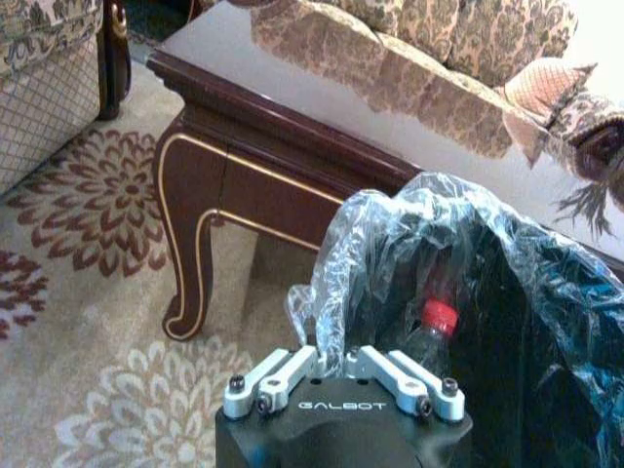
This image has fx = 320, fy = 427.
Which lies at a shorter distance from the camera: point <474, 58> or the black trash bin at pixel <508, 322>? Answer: the black trash bin at pixel <508, 322>
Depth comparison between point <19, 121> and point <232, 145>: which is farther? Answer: point <19, 121>
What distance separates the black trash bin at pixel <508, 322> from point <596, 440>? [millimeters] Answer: ~74 mm
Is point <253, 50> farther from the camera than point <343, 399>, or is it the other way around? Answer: point <253, 50>
